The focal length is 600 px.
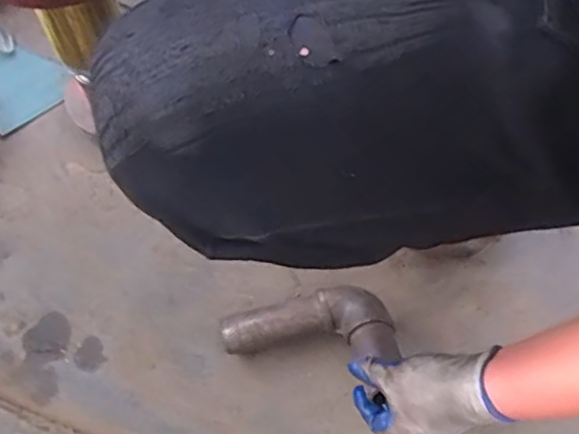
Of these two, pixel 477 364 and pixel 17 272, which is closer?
pixel 477 364

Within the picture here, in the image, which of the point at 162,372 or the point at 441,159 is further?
the point at 162,372

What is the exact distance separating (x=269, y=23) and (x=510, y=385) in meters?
0.33

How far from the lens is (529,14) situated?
349 millimetres

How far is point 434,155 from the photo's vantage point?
354mm

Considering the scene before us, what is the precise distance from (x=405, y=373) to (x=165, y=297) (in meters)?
0.32

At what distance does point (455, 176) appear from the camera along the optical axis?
0.36 metres

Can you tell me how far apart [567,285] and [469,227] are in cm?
45.3

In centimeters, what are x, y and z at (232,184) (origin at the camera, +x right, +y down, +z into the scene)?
(-3.3, -1.8, 33.9)

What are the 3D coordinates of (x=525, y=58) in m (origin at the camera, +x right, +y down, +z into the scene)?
(0.125, -0.084, 0.344)

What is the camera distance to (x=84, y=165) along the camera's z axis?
772mm

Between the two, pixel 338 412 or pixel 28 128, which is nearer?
pixel 338 412

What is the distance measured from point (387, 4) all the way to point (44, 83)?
593mm

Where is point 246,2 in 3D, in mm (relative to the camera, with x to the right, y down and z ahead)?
(-25, -117, 342)

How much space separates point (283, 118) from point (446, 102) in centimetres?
9.0

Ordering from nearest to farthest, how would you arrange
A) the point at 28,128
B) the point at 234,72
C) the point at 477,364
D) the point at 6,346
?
the point at 234,72, the point at 477,364, the point at 6,346, the point at 28,128

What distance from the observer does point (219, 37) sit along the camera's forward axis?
327 millimetres

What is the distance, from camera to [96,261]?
730 millimetres

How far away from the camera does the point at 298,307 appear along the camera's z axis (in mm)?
682

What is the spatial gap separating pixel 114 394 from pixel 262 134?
1.543 ft

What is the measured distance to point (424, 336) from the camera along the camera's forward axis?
0.74 metres

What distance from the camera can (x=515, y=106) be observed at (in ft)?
1.15

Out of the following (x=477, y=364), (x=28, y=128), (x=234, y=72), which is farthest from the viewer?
(x=28, y=128)
